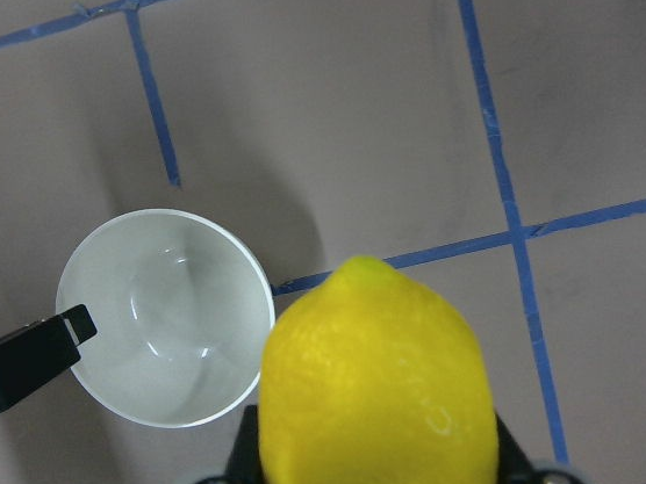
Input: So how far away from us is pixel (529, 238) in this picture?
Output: Measured from the camera, pixel (529, 238) is 40.6 cm away.
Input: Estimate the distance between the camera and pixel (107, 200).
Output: From where the picture was taken, pixel (107, 200) is about 42.9 cm away.
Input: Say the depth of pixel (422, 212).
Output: Looking through the camera, pixel (422, 212) is about 41.0 cm away.
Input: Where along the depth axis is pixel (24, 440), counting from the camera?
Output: The picture puts pixel (24, 440) at a depth of 46.3 cm.
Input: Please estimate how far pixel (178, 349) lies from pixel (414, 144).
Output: Straight-line distance, pixel (178, 349) to pixel (414, 144): 24.8 cm.
